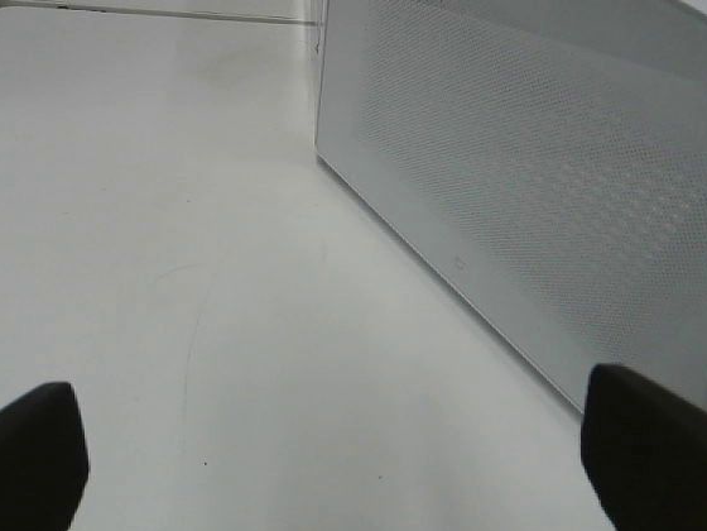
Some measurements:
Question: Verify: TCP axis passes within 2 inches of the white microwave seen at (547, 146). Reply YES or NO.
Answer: NO.

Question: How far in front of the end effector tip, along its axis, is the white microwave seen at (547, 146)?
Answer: 9.1 inches.

